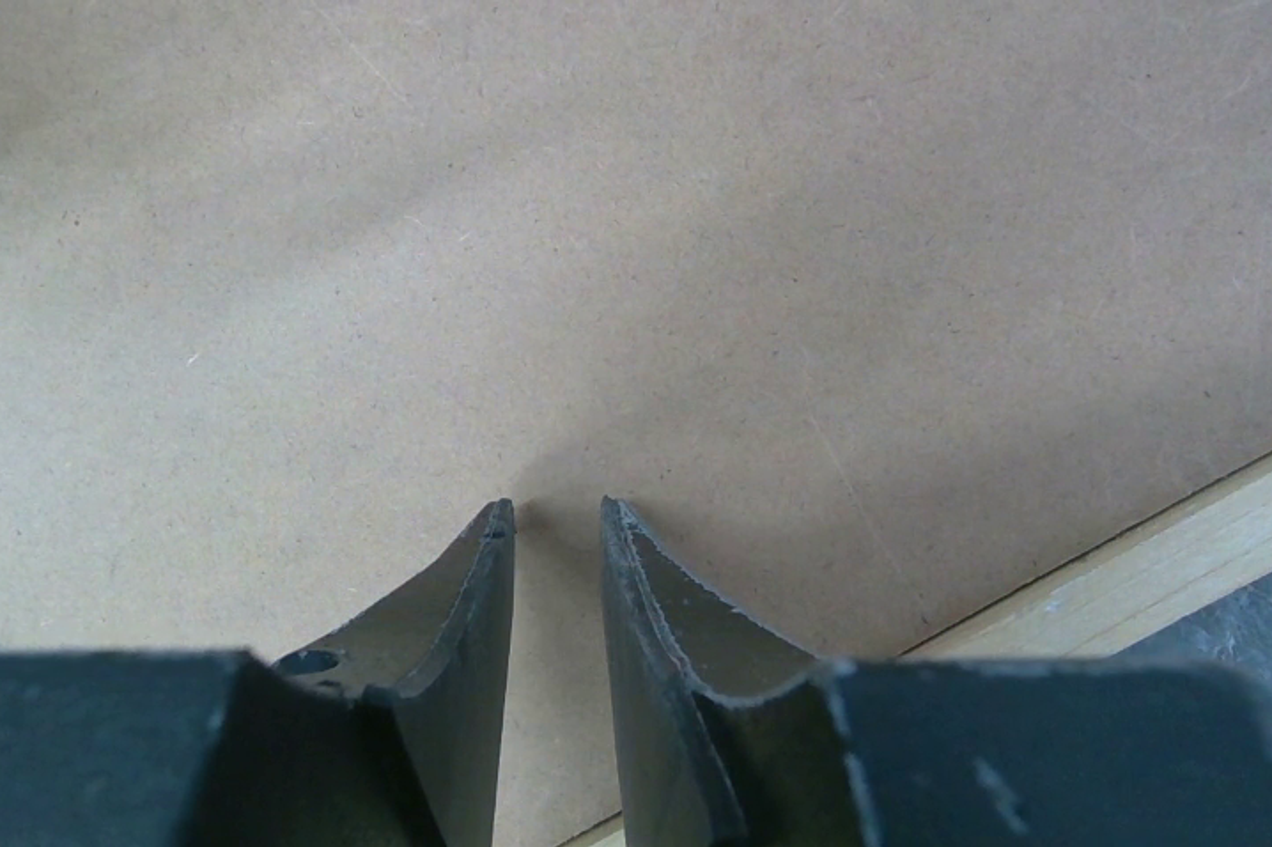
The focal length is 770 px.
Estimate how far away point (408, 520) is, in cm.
16.1
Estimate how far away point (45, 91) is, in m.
0.17
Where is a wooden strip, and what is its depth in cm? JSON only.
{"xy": [1235, 532], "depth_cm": 13.5}
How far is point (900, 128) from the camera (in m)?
0.14
